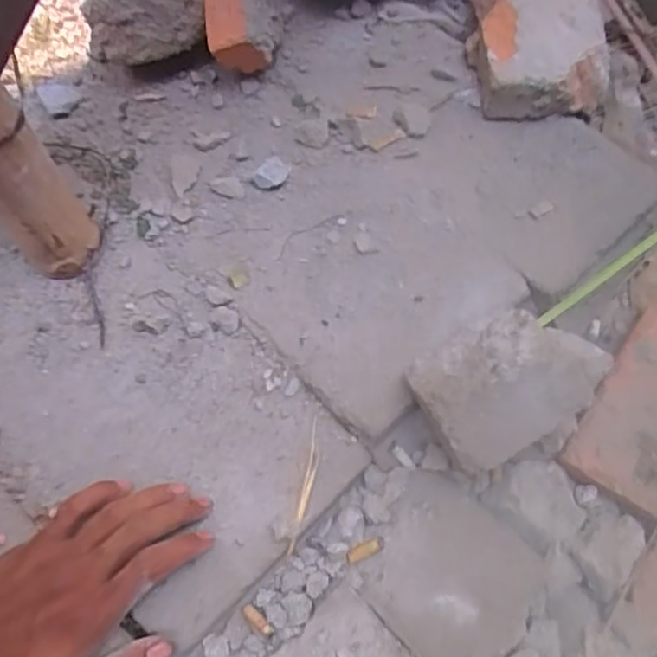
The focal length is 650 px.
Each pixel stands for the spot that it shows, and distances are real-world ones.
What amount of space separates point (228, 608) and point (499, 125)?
1.527 ft

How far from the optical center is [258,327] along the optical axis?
51.2 centimetres

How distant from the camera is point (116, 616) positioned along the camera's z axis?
1.274 ft

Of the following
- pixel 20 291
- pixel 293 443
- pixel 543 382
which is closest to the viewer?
pixel 543 382

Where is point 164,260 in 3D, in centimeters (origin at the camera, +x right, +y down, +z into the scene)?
(-13.6, -5.7, 54.2)

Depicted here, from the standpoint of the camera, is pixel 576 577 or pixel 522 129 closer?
pixel 576 577

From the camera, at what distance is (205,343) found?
51.1cm

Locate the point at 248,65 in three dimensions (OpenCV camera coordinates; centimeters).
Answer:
(-7.3, -24.1, 59.3)

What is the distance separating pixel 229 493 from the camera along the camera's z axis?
18.34 inches

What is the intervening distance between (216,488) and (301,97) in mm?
368

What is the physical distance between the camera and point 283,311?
514 millimetres

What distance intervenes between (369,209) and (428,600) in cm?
30.7

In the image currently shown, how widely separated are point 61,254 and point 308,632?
12.92 inches

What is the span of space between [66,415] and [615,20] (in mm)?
644

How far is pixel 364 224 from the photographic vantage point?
544mm

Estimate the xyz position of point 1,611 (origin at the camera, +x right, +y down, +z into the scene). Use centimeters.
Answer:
(-19.0, 16.4, 38.9)

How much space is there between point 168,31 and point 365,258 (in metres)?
0.28

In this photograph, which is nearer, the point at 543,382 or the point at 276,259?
the point at 543,382

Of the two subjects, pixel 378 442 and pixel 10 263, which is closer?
pixel 378 442

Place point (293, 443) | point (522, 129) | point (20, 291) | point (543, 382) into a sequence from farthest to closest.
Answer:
point (522, 129) → point (20, 291) → point (293, 443) → point (543, 382)

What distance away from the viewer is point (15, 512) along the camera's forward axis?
0.46m

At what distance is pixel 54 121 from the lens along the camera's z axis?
609mm

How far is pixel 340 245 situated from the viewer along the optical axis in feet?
1.77
